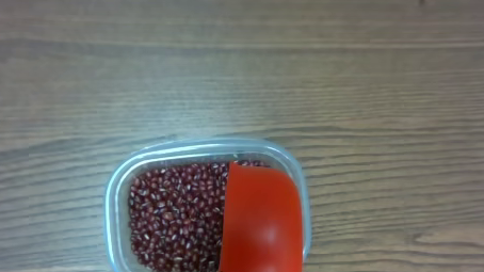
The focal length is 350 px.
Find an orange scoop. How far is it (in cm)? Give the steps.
Pixel: (262, 210)
Endpoints: (223, 236), (302, 242)
Size in the image = √((302 - 223)² + (242 - 236)²) = 79 px
True size ≈ 2.8 cm
Depth = focal length · true size / size in the image = 350 · 2.8 / 79 = 12.4 cm
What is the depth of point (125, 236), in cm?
27.5
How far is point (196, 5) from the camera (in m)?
0.352
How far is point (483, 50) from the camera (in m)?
0.388
